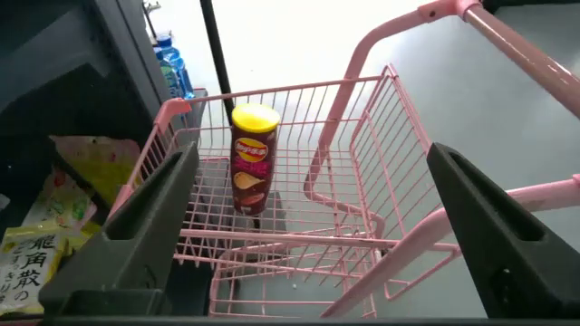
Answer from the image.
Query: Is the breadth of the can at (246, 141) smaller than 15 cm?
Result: yes
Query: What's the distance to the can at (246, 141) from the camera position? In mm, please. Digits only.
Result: 388
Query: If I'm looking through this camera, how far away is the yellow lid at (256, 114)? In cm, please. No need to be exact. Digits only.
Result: 39
